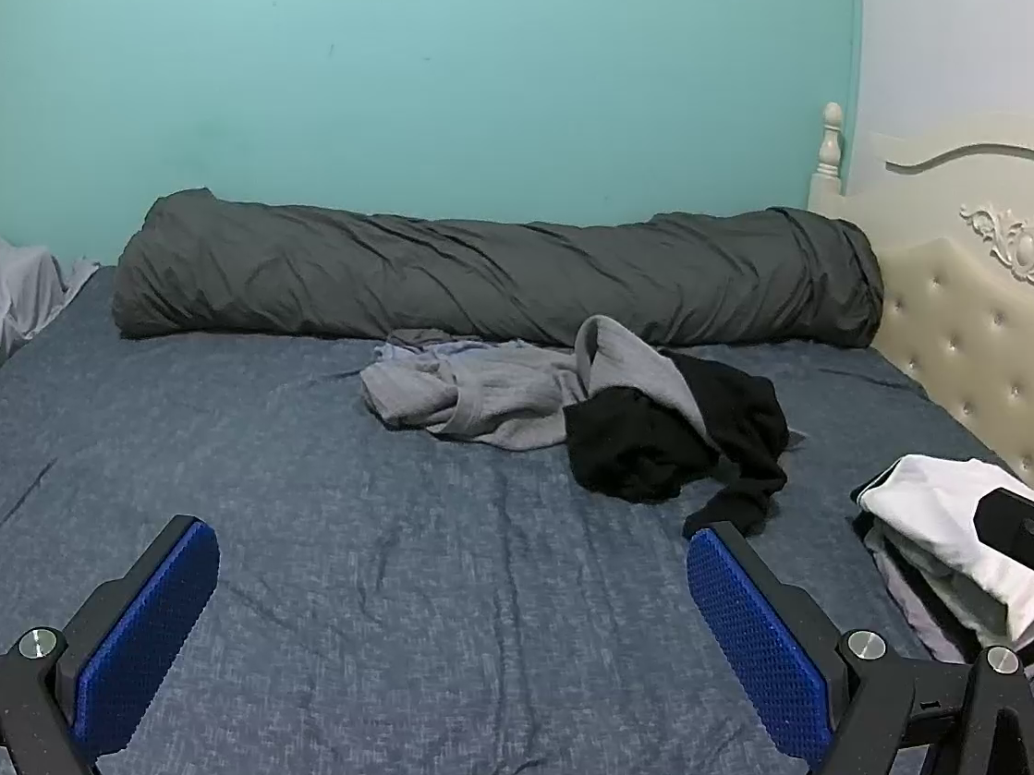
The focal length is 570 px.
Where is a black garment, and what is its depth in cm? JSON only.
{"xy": [632, 449], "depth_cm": 72.5}
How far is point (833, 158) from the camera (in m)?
1.235
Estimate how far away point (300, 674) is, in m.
0.487
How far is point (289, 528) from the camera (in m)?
0.672
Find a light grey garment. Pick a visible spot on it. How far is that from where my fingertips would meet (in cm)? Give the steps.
Where the fingertips would meet: pixel (451, 502), depth ≈ 13.1 cm
Light grey garment: pixel (504, 394), depth ≈ 87.1 cm
Forward = object depth - fingertip depth = 87.1 - 13.1 = 74.0 cm
Right of the fingertips ≈ 7.9 cm
Down from the fingertips ≈ 2.8 cm
Distance = √(forward² + right² + down²) = √(74.0² + 7.9² + 2.8²) = 74.5 cm
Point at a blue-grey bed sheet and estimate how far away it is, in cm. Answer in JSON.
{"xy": [452, 686], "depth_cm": 49.3}
